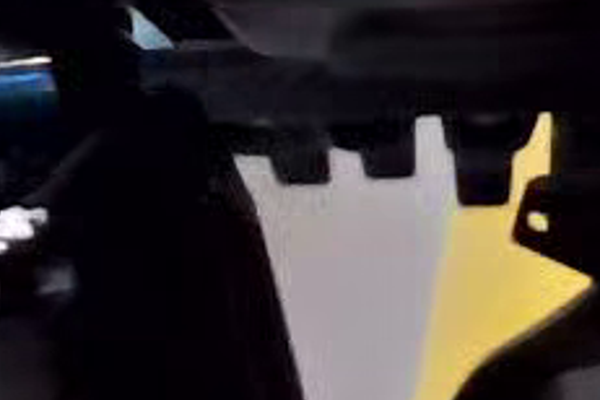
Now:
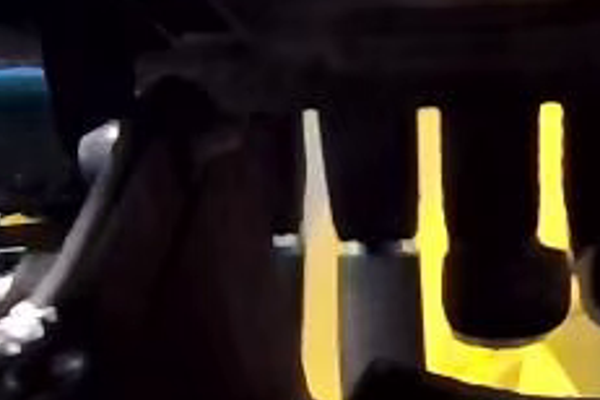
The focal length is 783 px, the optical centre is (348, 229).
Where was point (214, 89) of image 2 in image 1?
on the gripper
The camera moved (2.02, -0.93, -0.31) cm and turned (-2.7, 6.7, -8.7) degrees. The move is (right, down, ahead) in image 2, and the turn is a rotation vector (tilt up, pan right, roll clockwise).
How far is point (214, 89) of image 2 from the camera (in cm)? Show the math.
Same point in image 1: it moves with the camera, so can't triangulate
Estimated depth ≈ 6.7 cm
